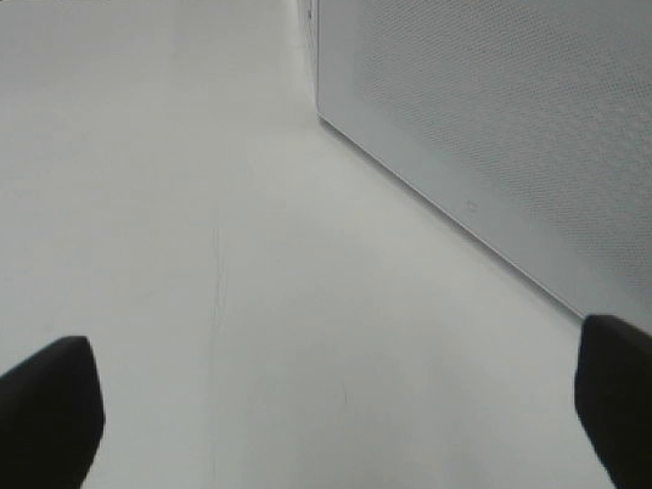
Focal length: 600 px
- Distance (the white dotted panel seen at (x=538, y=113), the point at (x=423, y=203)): 149 mm
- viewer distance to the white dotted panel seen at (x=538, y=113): 339 mm
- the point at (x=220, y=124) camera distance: 530 mm
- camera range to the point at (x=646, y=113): 287 mm
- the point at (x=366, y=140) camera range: 493 mm
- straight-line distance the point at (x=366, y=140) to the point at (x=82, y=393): 402 mm
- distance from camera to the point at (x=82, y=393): 115 mm
